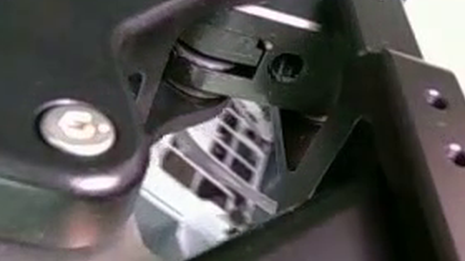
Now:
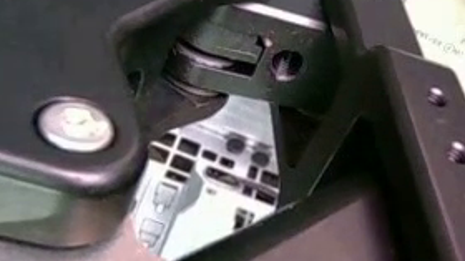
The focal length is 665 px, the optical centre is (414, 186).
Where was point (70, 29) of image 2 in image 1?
on the gripper
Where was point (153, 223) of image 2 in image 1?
hidden
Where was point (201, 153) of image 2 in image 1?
out of view
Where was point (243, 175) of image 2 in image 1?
hidden
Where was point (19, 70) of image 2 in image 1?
on the gripper
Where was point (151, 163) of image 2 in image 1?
out of view
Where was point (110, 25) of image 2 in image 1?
on the gripper
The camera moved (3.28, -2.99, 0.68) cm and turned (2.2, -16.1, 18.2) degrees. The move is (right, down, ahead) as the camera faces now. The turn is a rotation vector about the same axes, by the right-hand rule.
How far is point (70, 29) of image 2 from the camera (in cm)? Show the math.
In image 1: it moves with the camera, so can't triangulate
Depth by eye ~ 6.7 cm
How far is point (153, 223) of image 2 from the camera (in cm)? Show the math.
In image 1: hidden, so can't triangulate
Depth by eye ~ 31.0 cm
